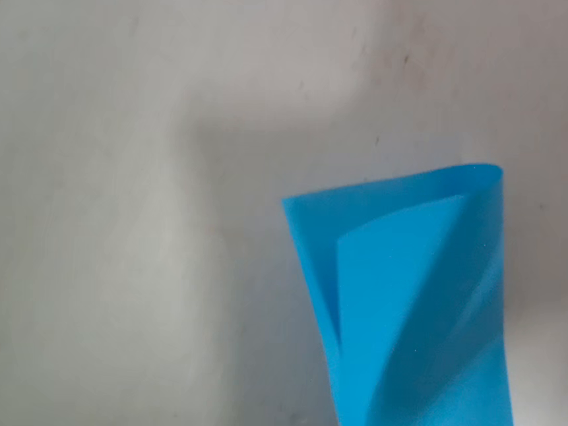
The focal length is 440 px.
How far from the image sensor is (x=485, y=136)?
0.10 m

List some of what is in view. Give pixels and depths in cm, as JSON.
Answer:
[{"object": "bright blue square paper", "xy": [417, 337], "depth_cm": 9.7}]

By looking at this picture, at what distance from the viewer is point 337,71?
0.09m

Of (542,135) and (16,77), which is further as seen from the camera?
(542,135)

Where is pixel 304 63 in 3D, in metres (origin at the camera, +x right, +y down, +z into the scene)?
(0.005, -0.027, 0.090)

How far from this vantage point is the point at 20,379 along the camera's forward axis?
0.08 metres

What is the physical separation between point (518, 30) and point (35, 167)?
10.4 cm

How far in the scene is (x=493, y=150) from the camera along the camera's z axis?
0.10 meters

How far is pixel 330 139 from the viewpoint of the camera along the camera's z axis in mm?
92

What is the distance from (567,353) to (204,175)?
10.6 centimetres

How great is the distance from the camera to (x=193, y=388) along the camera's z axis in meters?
0.09

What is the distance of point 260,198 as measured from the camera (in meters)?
0.09

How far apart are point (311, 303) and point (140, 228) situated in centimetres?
3.5

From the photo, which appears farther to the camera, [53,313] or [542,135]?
[542,135]

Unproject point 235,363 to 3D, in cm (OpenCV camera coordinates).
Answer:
(-0.9, 2.8, 9.1)

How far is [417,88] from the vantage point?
96 millimetres

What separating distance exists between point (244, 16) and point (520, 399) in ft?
0.36
